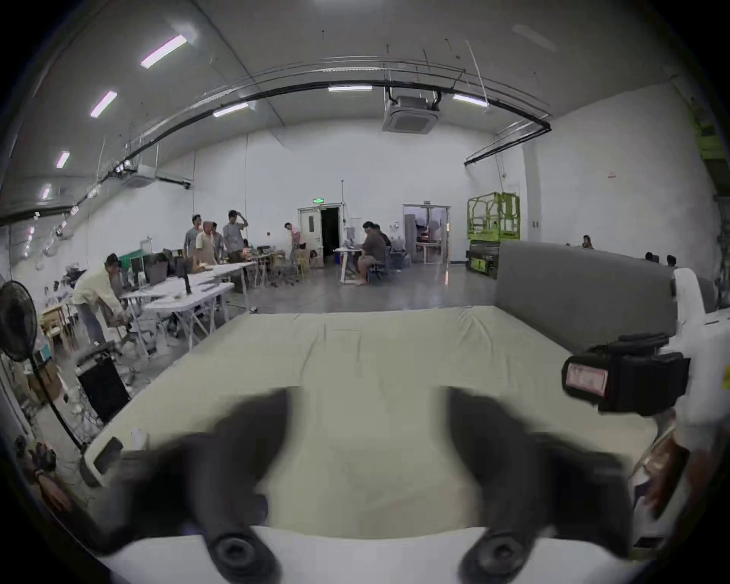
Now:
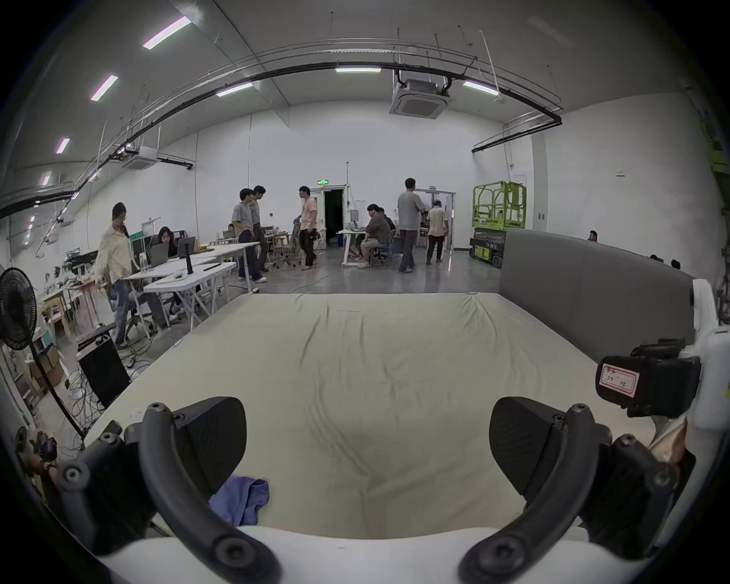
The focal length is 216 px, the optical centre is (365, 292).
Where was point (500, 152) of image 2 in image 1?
[492, 163]
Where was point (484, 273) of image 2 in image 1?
[480, 285]
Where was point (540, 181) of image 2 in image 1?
[532, 190]
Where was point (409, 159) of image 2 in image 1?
[403, 175]
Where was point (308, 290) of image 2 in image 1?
[305, 309]
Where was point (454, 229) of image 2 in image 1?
[449, 243]
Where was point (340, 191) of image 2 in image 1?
[336, 209]
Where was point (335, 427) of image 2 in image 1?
[332, 444]
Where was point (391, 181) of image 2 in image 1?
[386, 197]
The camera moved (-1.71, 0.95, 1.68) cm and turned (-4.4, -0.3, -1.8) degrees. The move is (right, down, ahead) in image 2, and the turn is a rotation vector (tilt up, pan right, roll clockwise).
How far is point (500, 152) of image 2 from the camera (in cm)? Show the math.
In image 1: (492, 163)
Lens distortion: too large to triangulate
Depth by eye ≈ 606.1 cm
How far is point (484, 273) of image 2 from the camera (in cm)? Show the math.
In image 1: (480, 285)
Lens distortion: too large to triangulate
Depth by eye ≈ 437.5 cm
